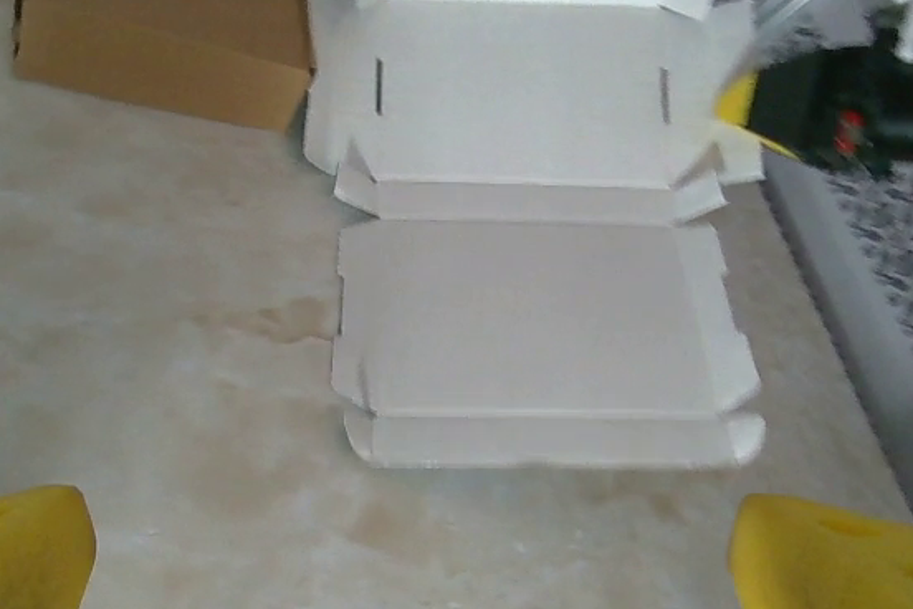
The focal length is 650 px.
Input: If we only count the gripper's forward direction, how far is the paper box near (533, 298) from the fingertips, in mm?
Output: ~283 millimeters.
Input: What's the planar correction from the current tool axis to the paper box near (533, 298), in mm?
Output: 74 millimeters to the right; 108 millimeters down.
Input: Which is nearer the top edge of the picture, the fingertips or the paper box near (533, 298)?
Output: The paper box near (533, 298).
